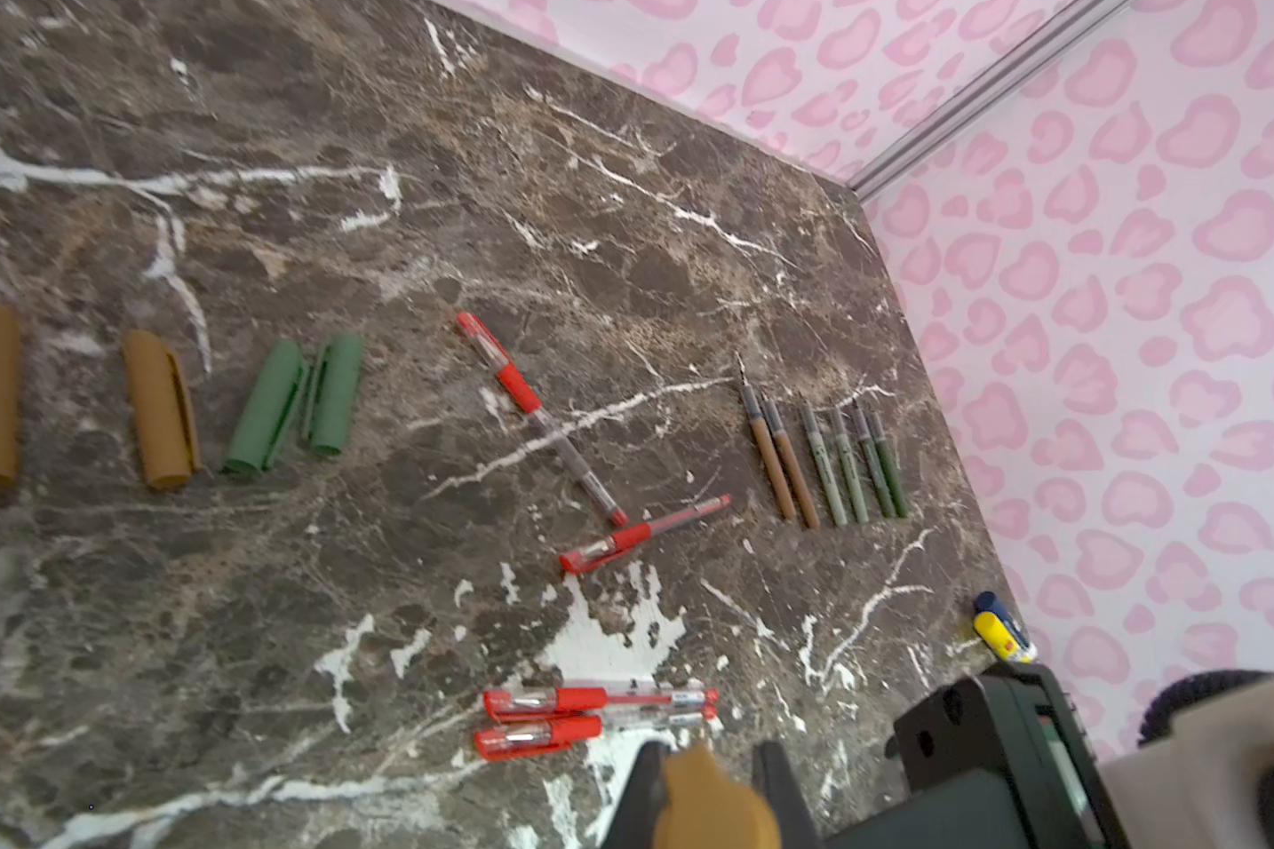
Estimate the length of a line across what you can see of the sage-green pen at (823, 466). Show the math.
Physical span ≈ 11.1 cm
Endpoints: (804, 405), (843, 526)
Apparent span = √((843 − 804)² + (526 − 405)²) = 127 px
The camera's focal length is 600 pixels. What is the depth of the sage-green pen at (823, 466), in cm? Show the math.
Distance = focal length × physical span / apparent span = 600 × 11.1 / 127 = 52.4 cm
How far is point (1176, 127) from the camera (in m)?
0.677
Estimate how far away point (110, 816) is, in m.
0.194
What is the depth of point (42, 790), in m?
0.186
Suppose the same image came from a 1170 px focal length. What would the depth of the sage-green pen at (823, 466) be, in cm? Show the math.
Distance = focal length × physical span / apparent span = 1170 × 11.1 / 127 = 102.3 cm
